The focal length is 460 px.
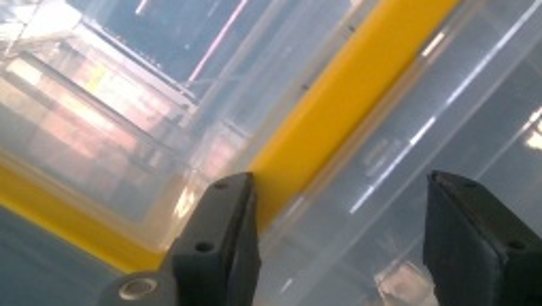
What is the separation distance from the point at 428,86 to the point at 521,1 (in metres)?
0.025

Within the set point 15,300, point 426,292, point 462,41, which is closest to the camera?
point 462,41

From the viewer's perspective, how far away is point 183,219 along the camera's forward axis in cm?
11.7

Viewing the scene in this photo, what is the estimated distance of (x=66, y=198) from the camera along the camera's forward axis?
11.5 cm

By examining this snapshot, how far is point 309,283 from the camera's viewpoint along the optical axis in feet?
0.362

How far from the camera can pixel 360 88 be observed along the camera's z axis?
99 millimetres

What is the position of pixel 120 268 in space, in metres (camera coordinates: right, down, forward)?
(-0.037, 0.029, 0.114)

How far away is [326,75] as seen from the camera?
0.102 m

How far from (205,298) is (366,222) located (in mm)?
48

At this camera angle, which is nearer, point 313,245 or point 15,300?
point 313,245

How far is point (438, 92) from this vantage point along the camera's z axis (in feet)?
0.324

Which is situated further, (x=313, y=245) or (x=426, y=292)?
(x=426, y=292)

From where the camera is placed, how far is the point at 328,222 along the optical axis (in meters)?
0.108

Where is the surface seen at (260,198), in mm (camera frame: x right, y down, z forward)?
(-2, 11, 108)

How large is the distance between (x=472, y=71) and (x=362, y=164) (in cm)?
3.1

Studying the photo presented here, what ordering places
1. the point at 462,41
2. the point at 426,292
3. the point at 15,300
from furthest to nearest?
the point at 15,300, the point at 426,292, the point at 462,41

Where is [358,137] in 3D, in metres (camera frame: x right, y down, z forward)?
(0.020, -0.004, 0.104)

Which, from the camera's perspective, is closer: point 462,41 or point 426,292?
point 462,41

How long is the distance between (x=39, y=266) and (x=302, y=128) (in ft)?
0.478

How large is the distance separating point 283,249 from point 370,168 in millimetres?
29

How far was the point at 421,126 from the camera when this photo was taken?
100 mm

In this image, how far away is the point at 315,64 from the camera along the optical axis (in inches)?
4.15
